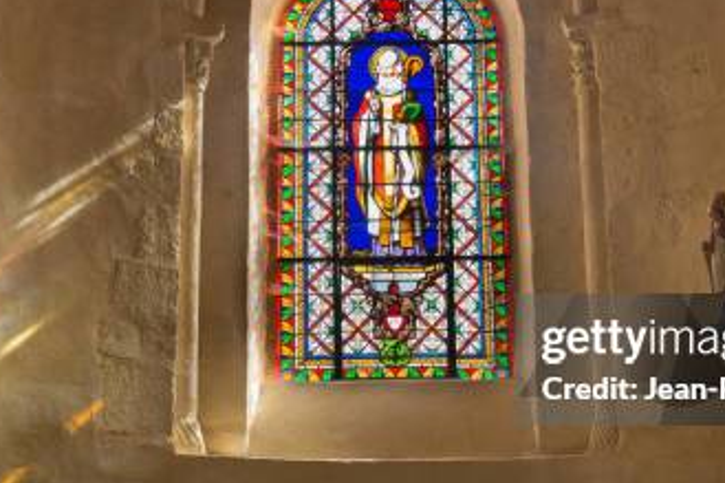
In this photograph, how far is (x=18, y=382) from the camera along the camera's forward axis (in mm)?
5844

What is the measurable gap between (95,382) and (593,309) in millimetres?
2350

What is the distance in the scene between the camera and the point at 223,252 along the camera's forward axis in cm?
649

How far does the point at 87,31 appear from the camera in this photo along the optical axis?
641cm

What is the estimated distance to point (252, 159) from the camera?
6.71 metres

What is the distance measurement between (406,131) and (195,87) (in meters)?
1.25

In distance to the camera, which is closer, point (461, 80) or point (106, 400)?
point (106, 400)

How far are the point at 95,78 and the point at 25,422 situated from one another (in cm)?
168

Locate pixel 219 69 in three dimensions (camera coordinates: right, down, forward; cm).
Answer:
(-73, -88, 672)

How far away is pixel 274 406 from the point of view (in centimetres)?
656

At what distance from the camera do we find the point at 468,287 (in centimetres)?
692

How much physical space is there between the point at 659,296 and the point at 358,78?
2.18 meters

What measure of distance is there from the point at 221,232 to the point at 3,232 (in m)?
1.12

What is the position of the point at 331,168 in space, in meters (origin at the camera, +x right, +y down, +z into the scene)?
(-0.17, -0.40, 7.15)

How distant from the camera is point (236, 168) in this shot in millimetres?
6612

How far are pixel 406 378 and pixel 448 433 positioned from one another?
435 millimetres

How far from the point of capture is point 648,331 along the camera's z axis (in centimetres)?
611

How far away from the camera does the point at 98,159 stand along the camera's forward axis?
6287 millimetres

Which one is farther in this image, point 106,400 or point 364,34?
point 364,34

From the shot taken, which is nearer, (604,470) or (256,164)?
(604,470)

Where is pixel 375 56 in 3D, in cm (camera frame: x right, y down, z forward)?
(7, -103, 732)
